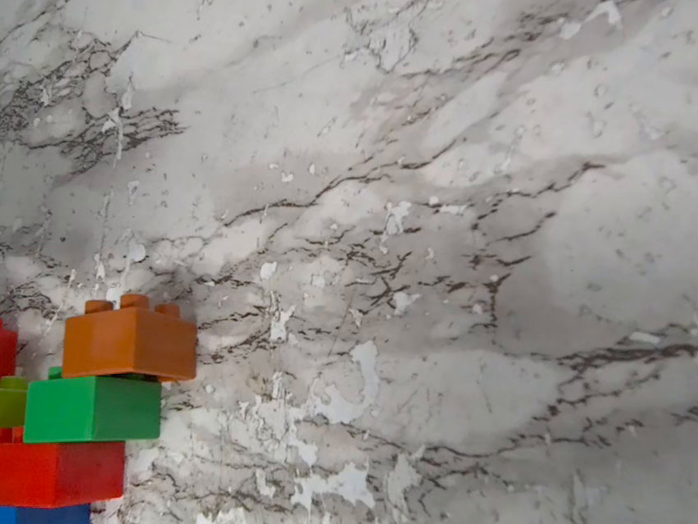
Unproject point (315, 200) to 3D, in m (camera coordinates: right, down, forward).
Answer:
(-0.012, -0.019, 0.191)

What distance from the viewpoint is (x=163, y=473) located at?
0.187 meters

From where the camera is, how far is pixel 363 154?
0.188 metres

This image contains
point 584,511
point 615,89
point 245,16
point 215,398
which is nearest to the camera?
point 584,511

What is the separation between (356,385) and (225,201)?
83 mm

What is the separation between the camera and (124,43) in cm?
24.7

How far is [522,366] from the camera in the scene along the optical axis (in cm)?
15.4

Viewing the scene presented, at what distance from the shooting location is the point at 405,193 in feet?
0.588

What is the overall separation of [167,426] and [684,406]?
0.517 feet

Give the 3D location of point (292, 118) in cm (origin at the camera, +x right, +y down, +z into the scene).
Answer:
(-2.1, -4.8, 20.2)

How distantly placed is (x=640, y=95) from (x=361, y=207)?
0.083 metres

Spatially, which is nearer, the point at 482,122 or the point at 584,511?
the point at 584,511

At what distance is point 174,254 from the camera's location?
0.208 m

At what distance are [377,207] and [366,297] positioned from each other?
0.091 feet

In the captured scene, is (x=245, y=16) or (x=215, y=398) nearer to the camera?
(x=215, y=398)

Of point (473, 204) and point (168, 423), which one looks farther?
point (168, 423)

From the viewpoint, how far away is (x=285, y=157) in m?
0.200

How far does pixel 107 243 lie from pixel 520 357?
165mm

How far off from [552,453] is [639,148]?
0.080m

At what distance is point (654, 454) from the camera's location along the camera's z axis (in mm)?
139

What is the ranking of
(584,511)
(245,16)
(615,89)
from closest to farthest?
(584,511) → (615,89) → (245,16)

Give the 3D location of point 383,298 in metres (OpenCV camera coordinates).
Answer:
(0.010, 0.011, 0.173)

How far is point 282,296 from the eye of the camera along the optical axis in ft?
0.613
